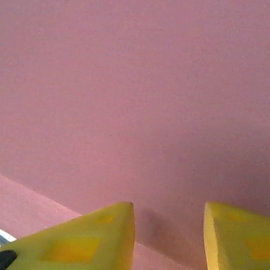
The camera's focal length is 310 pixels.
[INFO] in-plane offset from the tool axis to the paper box at (147, 50): 7 millimeters to the left, then 40 millimeters up
[INFO] depth at the paper box at (147, 50): 109 millimeters
